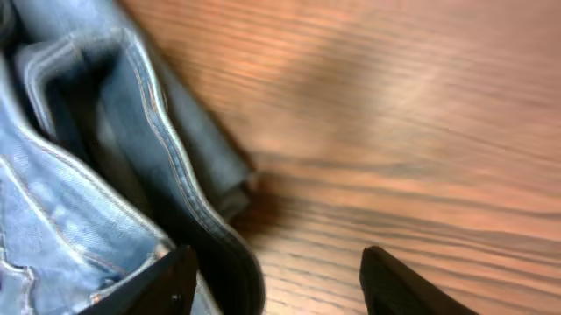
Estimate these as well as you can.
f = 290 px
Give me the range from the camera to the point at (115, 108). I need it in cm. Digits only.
13.6

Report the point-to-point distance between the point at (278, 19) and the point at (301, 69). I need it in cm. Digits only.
2.6

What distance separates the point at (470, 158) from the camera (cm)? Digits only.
12.5

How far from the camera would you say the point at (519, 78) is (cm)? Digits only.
11.7

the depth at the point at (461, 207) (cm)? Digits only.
12.9

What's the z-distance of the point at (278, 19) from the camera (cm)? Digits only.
13.3

